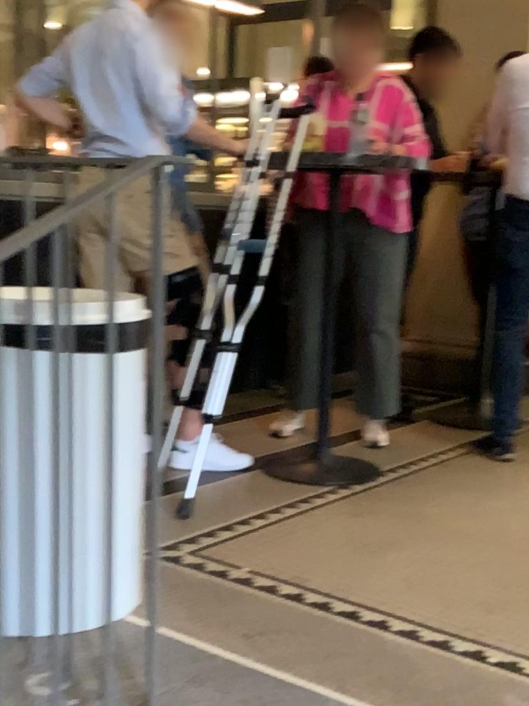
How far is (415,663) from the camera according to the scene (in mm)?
2124

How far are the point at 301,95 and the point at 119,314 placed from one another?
232 centimetres

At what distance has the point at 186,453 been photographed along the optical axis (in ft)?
11.2

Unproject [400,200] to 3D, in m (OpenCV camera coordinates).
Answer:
(0.50, -0.56, 3.78)

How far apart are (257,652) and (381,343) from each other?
217cm

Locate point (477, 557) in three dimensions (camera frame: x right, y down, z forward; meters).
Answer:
(0.59, 0.57, 2.79)

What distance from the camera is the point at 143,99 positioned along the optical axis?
134 inches

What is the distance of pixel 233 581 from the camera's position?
2557 millimetres

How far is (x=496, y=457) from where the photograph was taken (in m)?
3.93

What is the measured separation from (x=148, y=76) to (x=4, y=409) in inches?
65.4

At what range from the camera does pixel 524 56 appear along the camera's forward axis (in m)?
3.87

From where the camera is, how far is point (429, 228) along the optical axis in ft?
16.3

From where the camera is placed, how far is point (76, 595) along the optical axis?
2196 mm

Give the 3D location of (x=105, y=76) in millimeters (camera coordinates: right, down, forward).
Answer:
(-529, -918, 3456)

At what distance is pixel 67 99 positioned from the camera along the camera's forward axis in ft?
11.8

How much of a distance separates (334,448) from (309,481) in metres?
0.48
